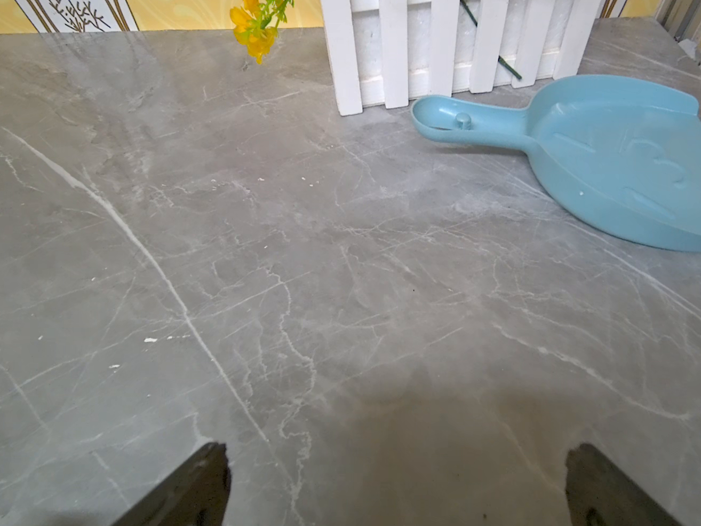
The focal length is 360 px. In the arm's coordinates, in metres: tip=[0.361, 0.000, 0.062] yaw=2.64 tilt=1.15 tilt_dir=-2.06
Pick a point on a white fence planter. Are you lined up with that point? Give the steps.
White fence planter: pixel (406, 45)
Where the gripper would land if lowered vertically: (396, 497)
Gap right in the picture ≈ 0.008 m
Gap up in the picture ≈ 0.251 m
Picture right, in the arm's axes = (cos(yaw), sin(yaw)) = (cos(2.64), sin(2.64)) = (-0.877, 0.481)
Picture up, in the arm's axes = (-sin(yaw), cos(yaw)) = (-0.481, -0.877)
Move = gap right * picture right + gap up * picture up = 0.008 * (-0.877, 0.481) + 0.251 * (-0.481, -0.877) = (-0.128, -0.216) m
Target = tip + move = (0.361, 0.000) + (-0.128, -0.216) = (0.233, -0.216) m
Length of the move = sqrt((-0.128)^2 + (-0.216)^2) = 0.251 m
Lined up (within 0.02 m)? 0.251 >= 0.02, so no
